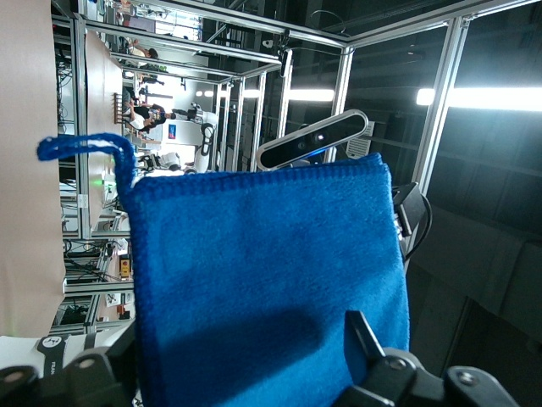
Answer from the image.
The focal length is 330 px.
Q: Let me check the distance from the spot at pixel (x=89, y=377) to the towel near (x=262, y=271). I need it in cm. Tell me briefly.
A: It comes to 6.8 cm.
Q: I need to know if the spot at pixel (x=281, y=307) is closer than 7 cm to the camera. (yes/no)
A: No.
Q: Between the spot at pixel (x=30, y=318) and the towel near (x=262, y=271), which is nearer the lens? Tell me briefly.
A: The towel near (x=262, y=271).
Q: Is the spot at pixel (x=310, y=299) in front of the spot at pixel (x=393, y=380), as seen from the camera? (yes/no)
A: No.
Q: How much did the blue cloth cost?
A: Can't tell from the photo.
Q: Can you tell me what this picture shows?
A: A blue cloth with a loop at one corner is in front of a robot's dark gripper, with a metal frame, a camera-like device and a workspace with people in the background.
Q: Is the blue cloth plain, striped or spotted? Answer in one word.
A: Plain
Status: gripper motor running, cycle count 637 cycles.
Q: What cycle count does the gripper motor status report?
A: The status reports 637 cycles.
